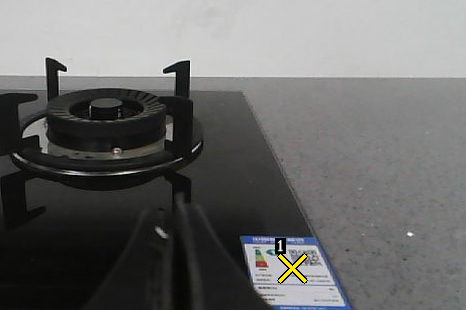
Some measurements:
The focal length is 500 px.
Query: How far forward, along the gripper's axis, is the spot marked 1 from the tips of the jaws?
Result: About 127 mm.
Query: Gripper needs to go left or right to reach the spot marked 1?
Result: Right.
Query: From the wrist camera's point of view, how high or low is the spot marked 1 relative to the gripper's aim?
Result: Down 104 mm.
